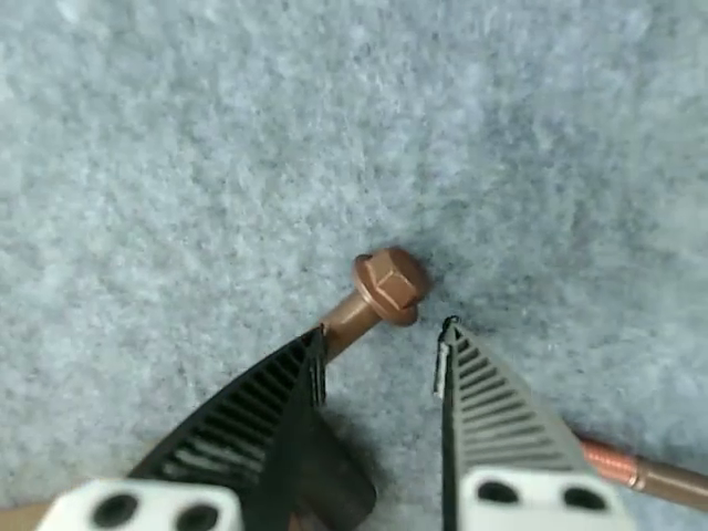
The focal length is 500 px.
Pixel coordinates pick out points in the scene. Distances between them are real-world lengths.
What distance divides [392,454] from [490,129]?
0.095m

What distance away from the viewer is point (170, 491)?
2.90 inches

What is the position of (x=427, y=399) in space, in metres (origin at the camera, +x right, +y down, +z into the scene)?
(0.020, 0.037, 0.138)

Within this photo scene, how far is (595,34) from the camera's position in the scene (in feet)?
0.328

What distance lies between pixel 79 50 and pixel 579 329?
133 mm

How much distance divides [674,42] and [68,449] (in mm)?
194

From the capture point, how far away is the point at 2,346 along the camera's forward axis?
144mm

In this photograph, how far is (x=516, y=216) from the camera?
0.378 feet

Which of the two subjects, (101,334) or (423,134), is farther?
(101,334)

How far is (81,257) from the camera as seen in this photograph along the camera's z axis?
0.130 meters

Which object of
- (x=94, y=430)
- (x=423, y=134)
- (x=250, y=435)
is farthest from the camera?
(x=94, y=430)

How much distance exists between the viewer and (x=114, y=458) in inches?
6.19

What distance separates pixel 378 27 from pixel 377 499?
0.432 ft

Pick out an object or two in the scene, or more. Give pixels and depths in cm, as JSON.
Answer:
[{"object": "copper bolt", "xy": [389, 285], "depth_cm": 11.1}]

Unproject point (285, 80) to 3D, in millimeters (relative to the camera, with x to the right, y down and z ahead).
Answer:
(-15, -40, 108)

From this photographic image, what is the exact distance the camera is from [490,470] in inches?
3.01

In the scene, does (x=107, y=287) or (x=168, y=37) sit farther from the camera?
(x=107, y=287)

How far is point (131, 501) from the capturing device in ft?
0.239
